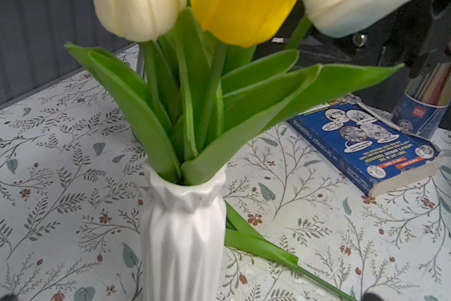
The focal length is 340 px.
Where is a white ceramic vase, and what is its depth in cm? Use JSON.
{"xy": [182, 230], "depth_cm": 20.6}
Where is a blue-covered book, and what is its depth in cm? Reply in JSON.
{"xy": [384, 157], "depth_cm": 47.7}
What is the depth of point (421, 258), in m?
0.378
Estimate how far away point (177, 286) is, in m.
0.228
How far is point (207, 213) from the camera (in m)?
0.207
